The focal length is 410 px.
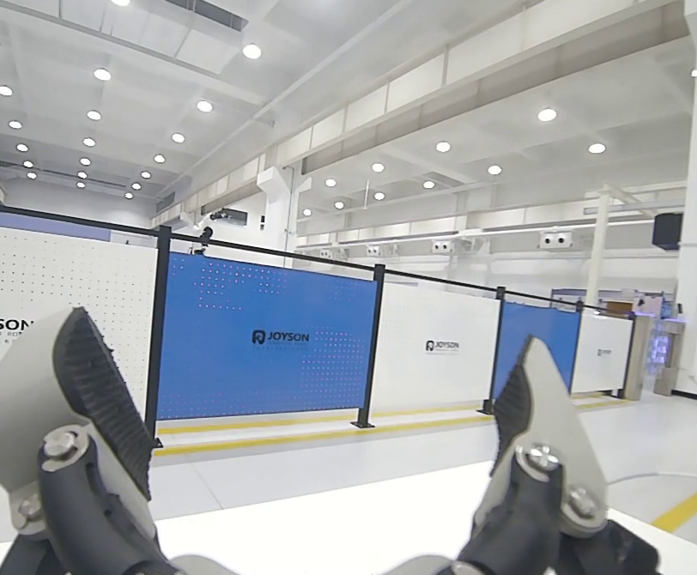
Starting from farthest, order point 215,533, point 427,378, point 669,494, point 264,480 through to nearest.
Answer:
point 427,378 > point 669,494 > point 264,480 > point 215,533

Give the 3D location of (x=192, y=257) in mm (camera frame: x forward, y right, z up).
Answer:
(2171, -834, 164)

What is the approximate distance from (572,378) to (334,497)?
465.2cm

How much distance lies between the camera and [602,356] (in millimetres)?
4741

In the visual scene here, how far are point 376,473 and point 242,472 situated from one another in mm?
696

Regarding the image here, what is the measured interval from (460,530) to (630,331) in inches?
215.78

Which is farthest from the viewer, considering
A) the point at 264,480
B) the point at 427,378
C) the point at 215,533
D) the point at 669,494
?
the point at 427,378

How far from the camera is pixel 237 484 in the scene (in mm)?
1741

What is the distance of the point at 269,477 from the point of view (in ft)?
6.080

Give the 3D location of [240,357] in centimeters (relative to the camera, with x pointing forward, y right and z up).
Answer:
(234.8, -63.0, -40.7)

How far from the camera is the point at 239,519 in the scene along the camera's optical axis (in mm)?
515

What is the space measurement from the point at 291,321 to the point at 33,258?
1365 mm

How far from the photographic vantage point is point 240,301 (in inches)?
92.03

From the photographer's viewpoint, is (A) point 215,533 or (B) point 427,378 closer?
(A) point 215,533

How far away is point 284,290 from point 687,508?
256.5 cm

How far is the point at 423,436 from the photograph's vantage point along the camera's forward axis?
2.787m

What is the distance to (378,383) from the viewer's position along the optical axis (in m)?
3.007

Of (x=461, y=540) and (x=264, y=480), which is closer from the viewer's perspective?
(x=461, y=540)

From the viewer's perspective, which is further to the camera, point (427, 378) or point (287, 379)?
point (427, 378)

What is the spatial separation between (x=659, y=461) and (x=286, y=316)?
2808 mm

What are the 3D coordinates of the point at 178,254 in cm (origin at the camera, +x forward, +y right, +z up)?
(212.8, -89.6, 17.5)

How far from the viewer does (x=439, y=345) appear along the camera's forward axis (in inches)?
131.71

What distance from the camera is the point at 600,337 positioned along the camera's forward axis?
15.354 ft
